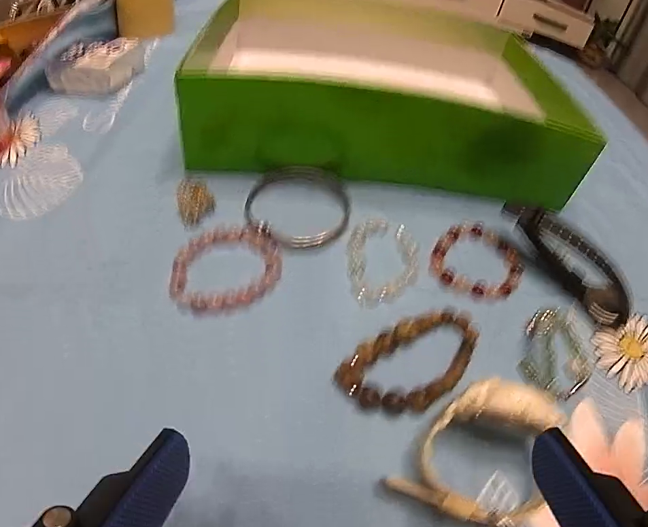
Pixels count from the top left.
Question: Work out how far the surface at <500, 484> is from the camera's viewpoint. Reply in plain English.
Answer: The camera is separated from the surface at <500, 484> by 6.3 in.

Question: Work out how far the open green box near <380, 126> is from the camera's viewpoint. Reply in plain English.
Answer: The camera is separated from the open green box near <380, 126> by 9.2 in.

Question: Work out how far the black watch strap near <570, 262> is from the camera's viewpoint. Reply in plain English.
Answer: The camera is separated from the black watch strap near <570, 262> by 10.1 in.

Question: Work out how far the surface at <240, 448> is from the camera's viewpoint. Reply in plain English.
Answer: The camera is separated from the surface at <240, 448> by 6.3 in.

